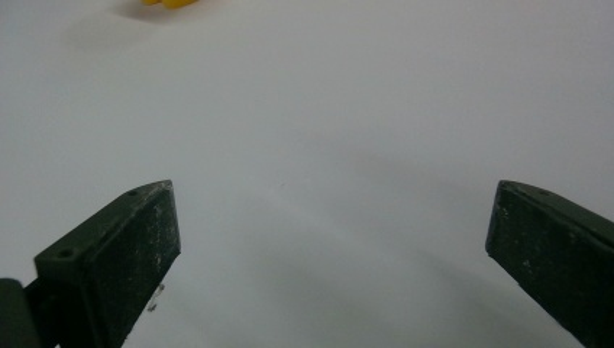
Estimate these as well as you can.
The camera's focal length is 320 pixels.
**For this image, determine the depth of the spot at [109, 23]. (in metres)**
It's 0.329 m away.

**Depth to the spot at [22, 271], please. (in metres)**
0.142 m.

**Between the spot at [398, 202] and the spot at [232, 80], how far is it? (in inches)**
Approximately 5.7 in.

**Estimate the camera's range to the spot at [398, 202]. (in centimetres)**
13.5 cm, roughly.

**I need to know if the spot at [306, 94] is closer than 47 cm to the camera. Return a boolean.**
True

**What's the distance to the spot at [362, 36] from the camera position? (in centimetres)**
Roughly 22.4 cm.

